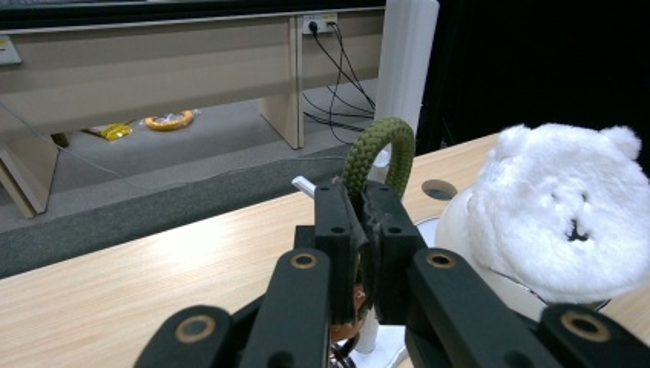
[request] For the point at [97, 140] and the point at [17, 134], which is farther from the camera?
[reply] the point at [97, 140]
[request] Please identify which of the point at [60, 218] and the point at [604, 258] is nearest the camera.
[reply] the point at [604, 258]
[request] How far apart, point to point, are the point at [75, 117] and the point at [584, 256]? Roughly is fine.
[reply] about 1.49 meters
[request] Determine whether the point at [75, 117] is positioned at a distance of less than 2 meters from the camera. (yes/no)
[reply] yes
